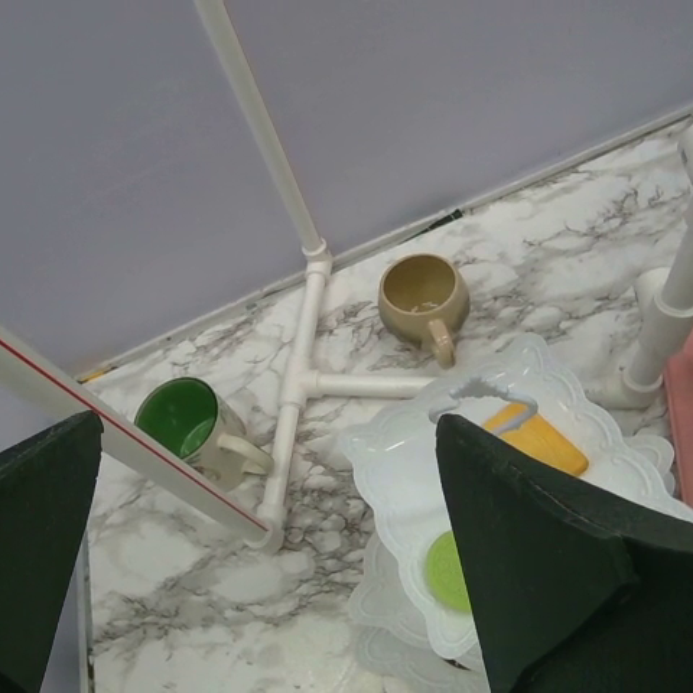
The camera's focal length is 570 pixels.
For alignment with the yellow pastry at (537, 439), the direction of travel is right.
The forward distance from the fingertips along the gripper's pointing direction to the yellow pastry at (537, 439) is 90 mm.
